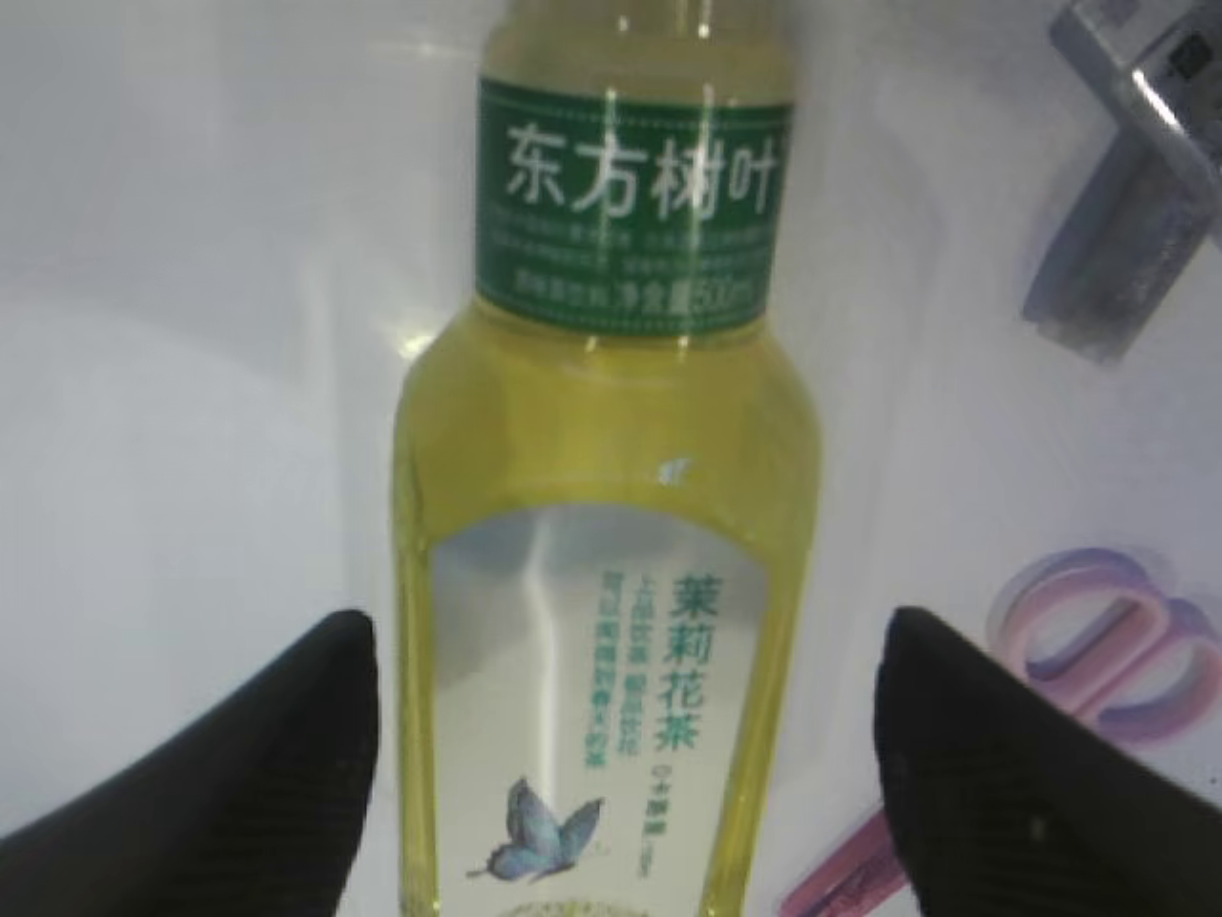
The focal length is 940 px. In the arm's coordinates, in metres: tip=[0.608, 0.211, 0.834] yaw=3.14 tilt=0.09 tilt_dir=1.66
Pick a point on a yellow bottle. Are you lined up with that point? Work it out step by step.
Yellow bottle: pixel (608, 438)
Spot straight below the gripper: (632, 688)
Error right in the image ≈ -0.003 m
Error up in the image ≈ 0.033 m
Image right, in the arm's axes = (cos(yaw), sin(yaw)) = (cos(3.14), sin(3.14)) = (-1.000, 0.002)
Image up, in the arm's axes = (-sin(yaw), cos(yaw)) = (-0.002, -1.000)
Move = error right × image right + error up × image up = -0.003 × (-1.000, 0.002) + 0.033 × (-0.002, -1.000) = (0.003, -0.033) m
Goal = tip + move = (0.608, 0.211) + (0.003, -0.033) = (0.611, 0.178) m
Distance to move = √(0.003² + (-0.033)²) = 0.033 m
Lined up (within 0.02 m)? 0.033 ≥ 0.02, so no
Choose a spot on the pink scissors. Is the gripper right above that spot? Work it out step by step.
Pink scissors: pixel (1138, 631)
Spot straight below the gripper: (632, 688)
Error right in the image ≈ 0.108 m
Error up in the image ≈ -0.041 m, after correcting for the viewing angle (in raw pixels, the point is above the landing spot)
Image right, in the arm's axes = (cos(yaw), sin(yaw)) = (cos(3.14), sin(3.14)) = (-1.000, 0.002)
Image up, in the arm's axes = (-sin(yaw), cos(yaw)) = (-0.002, -1.000)
Move = error right × image right + error up × image up = 0.108 × (-1.000, 0.002) + (-0.041) × (-0.002, -1.000) = (-0.108, 0.041) m
Goal = tip + move = (0.608, 0.211) + (-0.108, 0.041) = (0.500, 0.252) m
Distance to move = √((-0.108)² + 0.041²) = 0.116 m
Lined up (within 0.02 m)? 0.116 ≥ 0.02, so no
